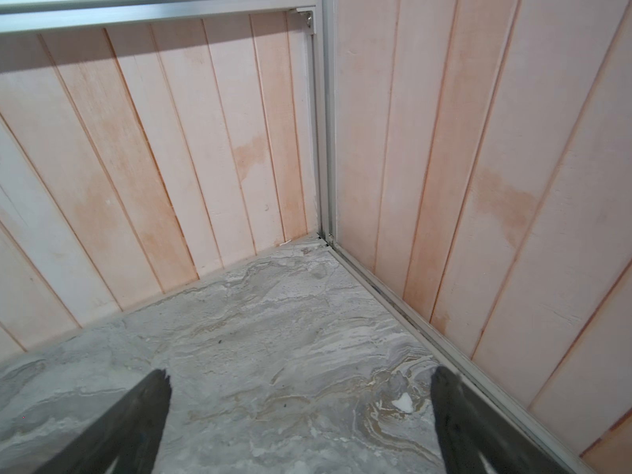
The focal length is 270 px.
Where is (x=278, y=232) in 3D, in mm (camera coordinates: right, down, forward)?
(-81, -10, 552)

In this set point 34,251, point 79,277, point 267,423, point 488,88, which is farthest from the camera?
point 79,277

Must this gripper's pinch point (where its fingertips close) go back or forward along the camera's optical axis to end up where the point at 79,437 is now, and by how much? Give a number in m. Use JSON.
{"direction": "back", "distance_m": 0.033}

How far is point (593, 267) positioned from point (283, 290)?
0.35m

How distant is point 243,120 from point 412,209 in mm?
298

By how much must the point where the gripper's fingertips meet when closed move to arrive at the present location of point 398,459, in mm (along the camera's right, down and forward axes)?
(87, 151, 170)

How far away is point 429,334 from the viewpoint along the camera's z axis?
1.387 ft

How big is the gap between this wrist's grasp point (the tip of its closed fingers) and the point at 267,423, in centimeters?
24.5

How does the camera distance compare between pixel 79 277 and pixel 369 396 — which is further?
pixel 79 277

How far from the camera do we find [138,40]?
320 millimetres

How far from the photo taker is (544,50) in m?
0.23

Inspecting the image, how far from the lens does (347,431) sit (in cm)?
28.2

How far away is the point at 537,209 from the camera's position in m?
0.27

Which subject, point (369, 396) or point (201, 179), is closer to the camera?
point (369, 396)

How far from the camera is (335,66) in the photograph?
0.42m

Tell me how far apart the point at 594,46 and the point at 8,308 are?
71.1 cm

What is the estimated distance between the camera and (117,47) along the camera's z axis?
313 mm

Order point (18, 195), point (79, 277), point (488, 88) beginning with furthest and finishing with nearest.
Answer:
point (79, 277), point (18, 195), point (488, 88)

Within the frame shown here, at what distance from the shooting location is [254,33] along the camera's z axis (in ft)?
1.26

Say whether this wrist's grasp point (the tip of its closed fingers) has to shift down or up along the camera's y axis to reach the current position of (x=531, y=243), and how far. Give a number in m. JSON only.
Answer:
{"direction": "up", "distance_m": 0.044}

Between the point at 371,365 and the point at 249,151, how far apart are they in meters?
0.36

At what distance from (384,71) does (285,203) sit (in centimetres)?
27.4

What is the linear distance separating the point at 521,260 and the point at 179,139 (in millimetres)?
463

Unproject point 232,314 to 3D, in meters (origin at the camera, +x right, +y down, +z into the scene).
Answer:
(-0.131, 0.113, 0.406)

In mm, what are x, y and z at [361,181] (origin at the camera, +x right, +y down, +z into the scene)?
(76, -90, 468)

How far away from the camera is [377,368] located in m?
0.33

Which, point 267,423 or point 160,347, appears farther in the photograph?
point 160,347
